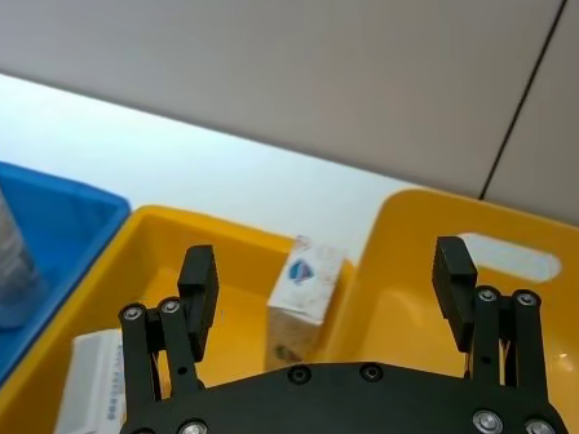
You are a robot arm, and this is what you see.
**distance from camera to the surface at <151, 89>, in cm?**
59.4

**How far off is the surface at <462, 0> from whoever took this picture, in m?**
0.401

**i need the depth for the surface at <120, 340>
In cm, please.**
28.5

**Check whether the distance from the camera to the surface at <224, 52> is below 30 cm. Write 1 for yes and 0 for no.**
0

